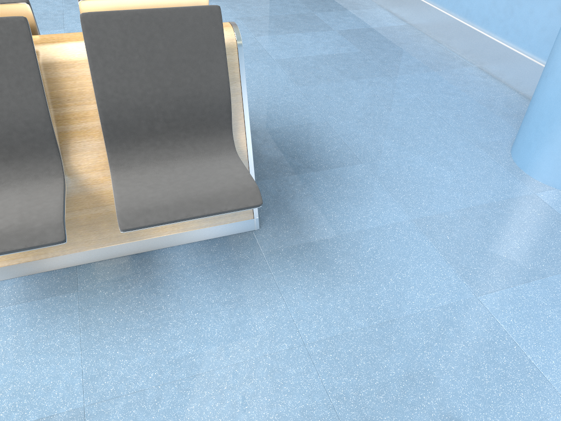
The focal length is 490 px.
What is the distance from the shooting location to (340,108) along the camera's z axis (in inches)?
123

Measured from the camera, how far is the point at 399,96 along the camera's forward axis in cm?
330

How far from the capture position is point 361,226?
223 centimetres

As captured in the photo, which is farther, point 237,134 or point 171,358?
point 237,134

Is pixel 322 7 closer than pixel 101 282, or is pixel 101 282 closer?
pixel 101 282

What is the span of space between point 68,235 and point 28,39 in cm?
73

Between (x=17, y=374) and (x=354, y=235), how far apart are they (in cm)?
139

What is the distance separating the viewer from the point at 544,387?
5.35 feet

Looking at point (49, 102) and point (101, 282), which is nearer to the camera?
point (49, 102)

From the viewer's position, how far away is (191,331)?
68.4 inches

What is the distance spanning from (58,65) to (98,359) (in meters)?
1.03

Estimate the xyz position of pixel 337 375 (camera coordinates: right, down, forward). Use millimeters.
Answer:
(190, 553, 1627)

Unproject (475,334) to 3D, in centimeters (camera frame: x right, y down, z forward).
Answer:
(72, 45, 179)

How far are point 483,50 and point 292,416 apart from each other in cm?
324

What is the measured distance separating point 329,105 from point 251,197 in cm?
163

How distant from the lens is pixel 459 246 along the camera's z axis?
84.8 inches

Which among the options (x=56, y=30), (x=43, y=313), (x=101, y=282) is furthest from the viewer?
(x=56, y=30)

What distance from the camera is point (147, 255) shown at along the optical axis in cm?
202

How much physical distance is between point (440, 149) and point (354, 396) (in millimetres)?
1686

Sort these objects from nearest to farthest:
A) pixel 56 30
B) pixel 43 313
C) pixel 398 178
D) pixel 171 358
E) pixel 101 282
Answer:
pixel 171 358, pixel 43 313, pixel 101 282, pixel 398 178, pixel 56 30

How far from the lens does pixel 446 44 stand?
408cm

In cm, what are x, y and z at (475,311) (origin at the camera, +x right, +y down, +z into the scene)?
(75, 39, 187)

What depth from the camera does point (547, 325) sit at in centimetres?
184
